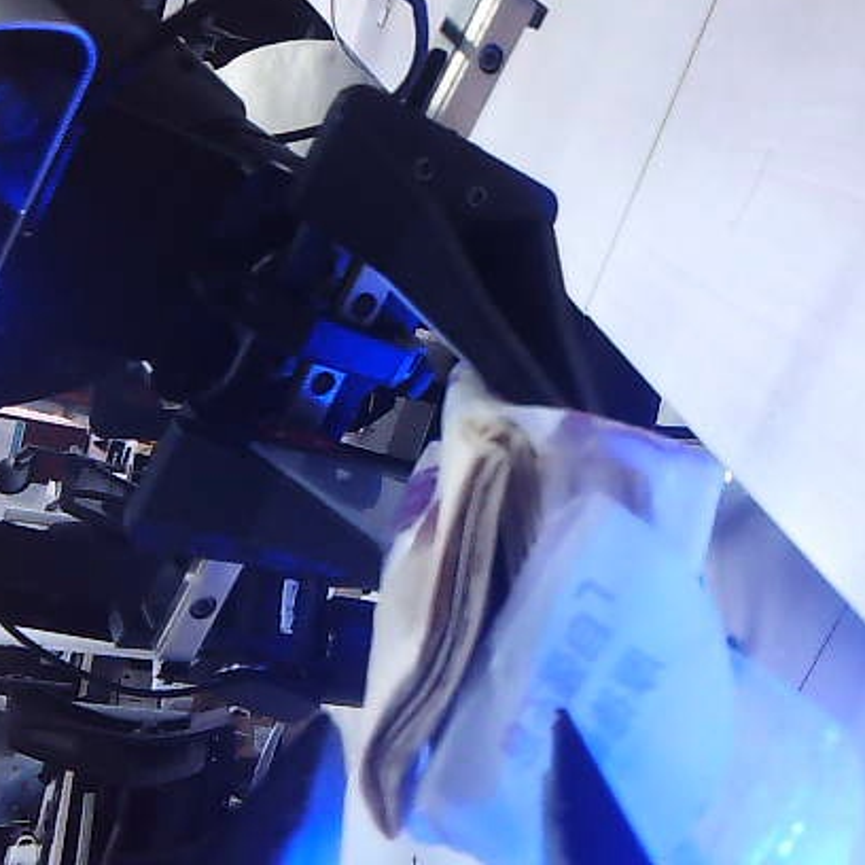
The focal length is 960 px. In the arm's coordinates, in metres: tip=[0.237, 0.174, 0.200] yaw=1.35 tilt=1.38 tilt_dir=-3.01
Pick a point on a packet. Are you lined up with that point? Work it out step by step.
Packet: pixel (637, 651)
Where the gripper would land if lowered vertically: (539, 742)
Gap right in the picture ≈ 0.003 m
Gap up in the picture ≈ 0.010 m
Picture right, in the arm's axes = (cos(yaw), sin(yaw)) = (cos(1.35), sin(1.35)) = (0.219, 0.976)
Picture up, in the arm's axes = (-sin(yaw), cos(yaw)) = (-0.976, 0.219)
Move = gap right × picture right + gap up × picture up = 0.003 × (0.219, 0.976) + 0.010 × (-0.976, 0.219) = (-0.009, 0.005) m
New position = tip + move = (0.237, 0.174) + (-0.009, 0.005) = (0.228, 0.179) m
Distance to move = √((-0.009)² + 0.005²) = 0.010 m
Lined up (within 0.02 m)? 0.010 < 0.02, so yes
